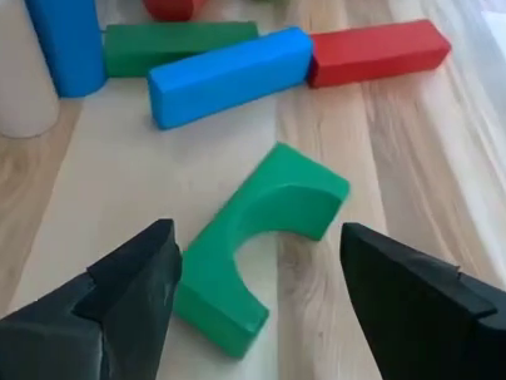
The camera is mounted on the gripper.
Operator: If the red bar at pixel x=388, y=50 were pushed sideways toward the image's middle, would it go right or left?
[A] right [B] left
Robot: B
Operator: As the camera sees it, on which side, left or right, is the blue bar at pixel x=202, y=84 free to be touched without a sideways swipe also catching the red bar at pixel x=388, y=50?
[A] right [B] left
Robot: B
